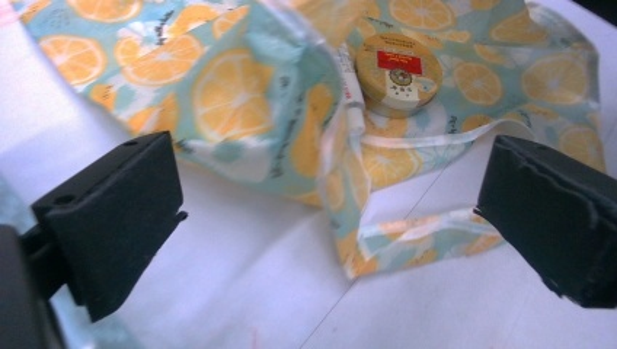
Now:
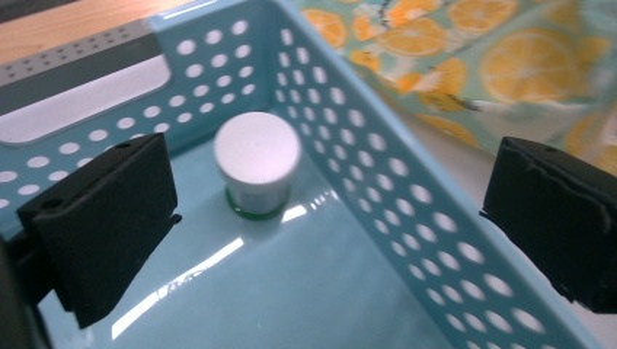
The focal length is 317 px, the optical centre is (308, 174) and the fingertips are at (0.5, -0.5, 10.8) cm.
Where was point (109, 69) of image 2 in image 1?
out of view
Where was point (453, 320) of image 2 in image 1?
out of view
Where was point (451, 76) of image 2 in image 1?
[166, 113]
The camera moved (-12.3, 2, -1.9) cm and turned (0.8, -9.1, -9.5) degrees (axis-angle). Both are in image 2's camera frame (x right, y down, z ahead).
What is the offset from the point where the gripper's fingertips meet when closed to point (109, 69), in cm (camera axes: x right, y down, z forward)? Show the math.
In image 1: out of view, so can't triangulate
Estimated depth ≈ 14.4 cm
Right of the camera = (x - centre x) · depth / focal length = (109 - 308) · 14.4 / 317 = -9.0 cm
Down from the camera = (y - centre y) · depth / focal length = (69 - 174) · 14.4 / 317 = -4.8 cm
From the fingertips = (right, down, depth) - fingertips = (-9.0, -4.8, 14.4) - (0.5, -0.5, 10.8) = (-9.5, -4.3, 3.6) cm
Would closing now pinch that exact spot? no
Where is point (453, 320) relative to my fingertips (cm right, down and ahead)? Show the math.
In image 1: out of view, so can't triangulate
Estimated depth ≈ 15.8 cm
Right of the camera = (x - centre x) · depth / focal length = (453 - 308) · 15.8 / 317 = 7.2 cm
Down from the camera = (y - centre y) · depth / focal length = (320 - 174) · 15.8 / 317 = 7.3 cm
From the fingertips = (right, down, depth) - fingertips = (7.2, 7.3, 15.8) - (0.5, -0.5, 10.8) = (6.7, 7.8, 5.0) cm
Would closing now pinch that exact spot? no
